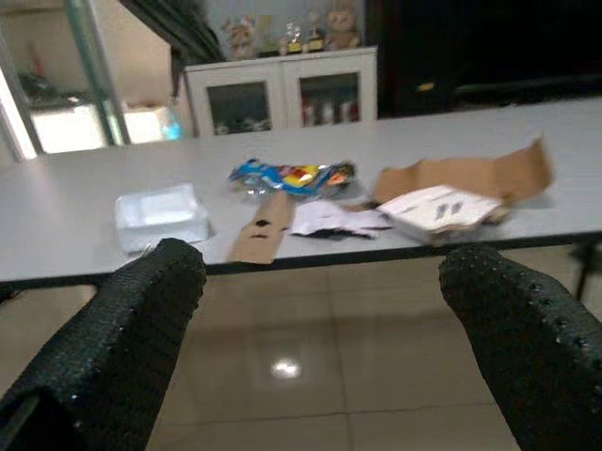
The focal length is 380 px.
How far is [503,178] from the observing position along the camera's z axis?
467 millimetres

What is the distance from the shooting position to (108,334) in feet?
0.198

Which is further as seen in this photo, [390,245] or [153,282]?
[390,245]

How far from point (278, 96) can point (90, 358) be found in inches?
55.93

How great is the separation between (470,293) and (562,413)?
1.23 inches

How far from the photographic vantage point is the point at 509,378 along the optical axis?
75mm

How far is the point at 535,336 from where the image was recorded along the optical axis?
0.068 m

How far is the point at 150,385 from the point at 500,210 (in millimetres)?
405

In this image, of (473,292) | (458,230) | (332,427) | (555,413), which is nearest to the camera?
(555,413)

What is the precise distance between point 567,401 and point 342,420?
40.15 inches

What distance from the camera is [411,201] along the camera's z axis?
429 millimetres

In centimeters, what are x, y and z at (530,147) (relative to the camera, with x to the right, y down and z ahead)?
(29.6, -9.3, 47.9)

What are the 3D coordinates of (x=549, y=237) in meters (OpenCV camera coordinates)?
(0.251, 0.016, 0.376)

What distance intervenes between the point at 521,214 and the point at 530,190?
4.0 cm

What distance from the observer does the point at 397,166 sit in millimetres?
607

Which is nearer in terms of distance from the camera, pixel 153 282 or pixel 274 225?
pixel 153 282

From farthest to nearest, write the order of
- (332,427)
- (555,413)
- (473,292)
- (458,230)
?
1. (332,427)
2. (458,230)
3. (473,292)
4. (555,413)

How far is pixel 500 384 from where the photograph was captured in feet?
0.256

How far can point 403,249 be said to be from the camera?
0.378 metres

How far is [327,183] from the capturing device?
1.647 feet

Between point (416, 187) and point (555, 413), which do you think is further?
point (416, 187)

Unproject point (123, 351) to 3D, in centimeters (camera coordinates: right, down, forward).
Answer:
(-2.9, 2.1, 6.2)

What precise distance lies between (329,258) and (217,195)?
24.3 centimetres
